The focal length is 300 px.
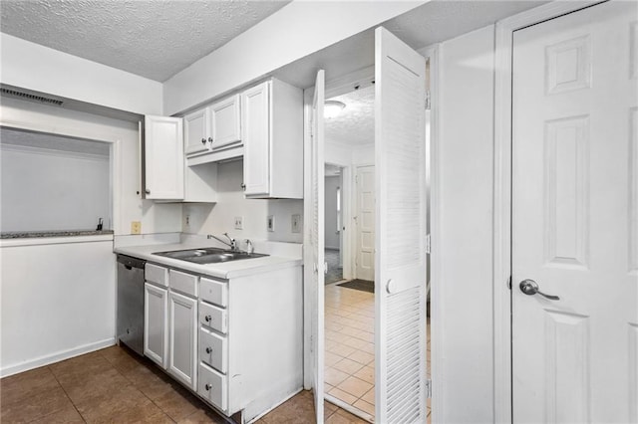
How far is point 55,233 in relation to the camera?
99.7 inches

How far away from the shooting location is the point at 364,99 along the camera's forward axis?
3.17 meters

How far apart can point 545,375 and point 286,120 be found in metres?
1.95

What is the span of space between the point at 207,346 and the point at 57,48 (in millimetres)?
2449

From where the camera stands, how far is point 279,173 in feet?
6.57

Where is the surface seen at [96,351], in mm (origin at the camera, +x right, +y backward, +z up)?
(-1993, -2670, -1253)

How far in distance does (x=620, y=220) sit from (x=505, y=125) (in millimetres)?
569

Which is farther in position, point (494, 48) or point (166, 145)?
point (166, 145)

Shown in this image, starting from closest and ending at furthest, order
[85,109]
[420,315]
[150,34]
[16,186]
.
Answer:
[420,315] < [150,34] < [85,109] < [16,186]

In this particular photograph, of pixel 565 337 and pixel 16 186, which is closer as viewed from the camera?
pixel 565 337

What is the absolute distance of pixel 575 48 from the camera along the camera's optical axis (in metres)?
1.22

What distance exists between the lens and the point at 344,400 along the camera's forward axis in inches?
77.9

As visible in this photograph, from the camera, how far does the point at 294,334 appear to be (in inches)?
81.9

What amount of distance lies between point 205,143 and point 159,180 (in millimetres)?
575

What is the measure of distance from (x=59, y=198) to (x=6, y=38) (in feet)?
11.4

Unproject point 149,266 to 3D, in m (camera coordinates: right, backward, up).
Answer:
(-1.31, -2.29, -0.42)

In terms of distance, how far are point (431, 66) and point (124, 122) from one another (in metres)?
2.83

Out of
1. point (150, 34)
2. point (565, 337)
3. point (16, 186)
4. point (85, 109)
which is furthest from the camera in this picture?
point (16, 186)

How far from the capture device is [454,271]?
153 cm

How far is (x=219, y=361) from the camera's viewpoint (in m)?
1.68

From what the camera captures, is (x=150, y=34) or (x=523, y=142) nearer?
(x=523, y=142)

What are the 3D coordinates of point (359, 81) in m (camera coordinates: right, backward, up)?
(0.25, -1.87, 0.82)

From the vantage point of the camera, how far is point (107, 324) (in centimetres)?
278
